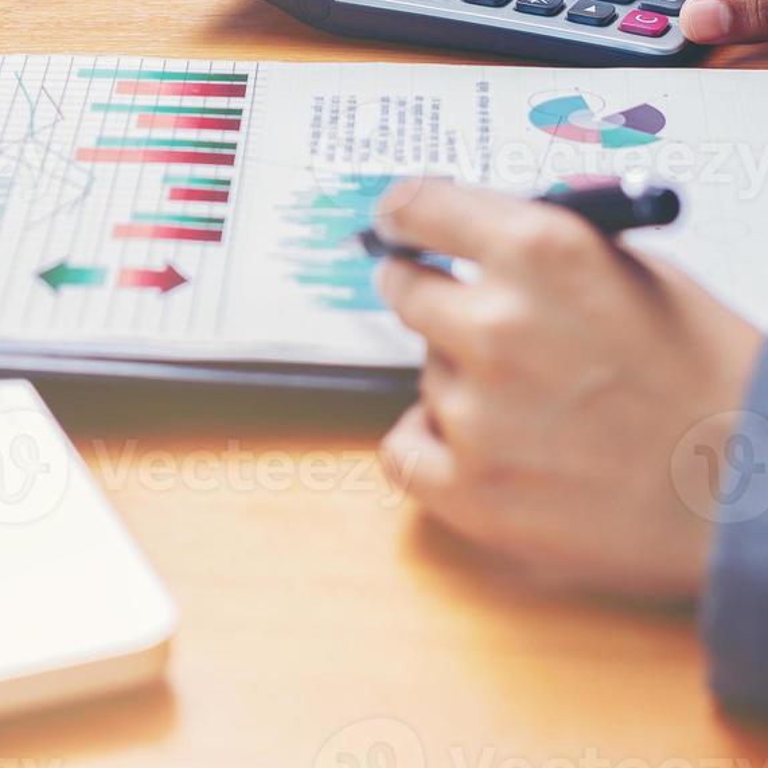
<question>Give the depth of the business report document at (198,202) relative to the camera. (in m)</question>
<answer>0.615</answer>
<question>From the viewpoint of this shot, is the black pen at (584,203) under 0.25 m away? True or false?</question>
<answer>false</answer>
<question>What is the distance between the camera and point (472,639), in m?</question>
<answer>0.505</answer>
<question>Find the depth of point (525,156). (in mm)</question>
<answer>640</answer>
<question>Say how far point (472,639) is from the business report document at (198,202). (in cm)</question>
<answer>15.5</answer>
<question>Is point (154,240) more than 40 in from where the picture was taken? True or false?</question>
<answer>false</answer>
